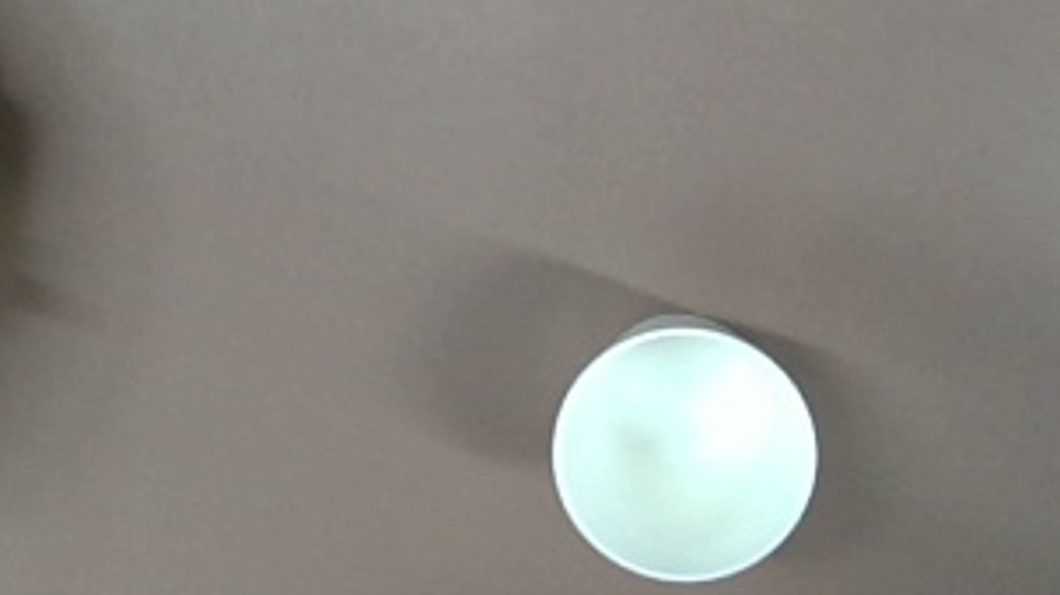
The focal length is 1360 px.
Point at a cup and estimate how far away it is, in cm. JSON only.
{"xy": [683, 453], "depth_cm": 42.2}
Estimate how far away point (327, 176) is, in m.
0.48
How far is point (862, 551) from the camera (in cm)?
48.1
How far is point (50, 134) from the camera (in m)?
0.49
